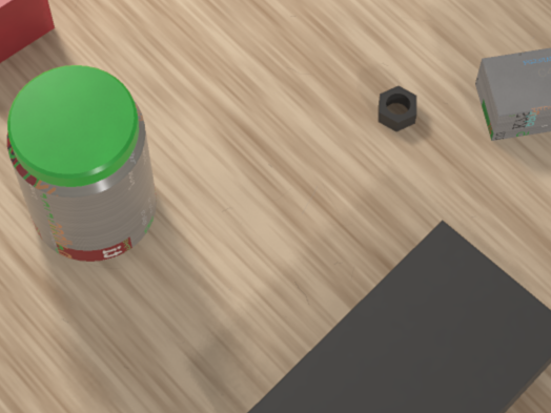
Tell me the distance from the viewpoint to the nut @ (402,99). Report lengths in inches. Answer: The nut @ (402,99) sits about 37.6 inches away.
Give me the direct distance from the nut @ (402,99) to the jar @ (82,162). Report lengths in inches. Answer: 10.1 inches or so.
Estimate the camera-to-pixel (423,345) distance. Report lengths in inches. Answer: Its depth is about 33.6 inches.
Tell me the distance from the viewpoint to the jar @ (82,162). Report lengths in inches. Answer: That's 31.6 inches.
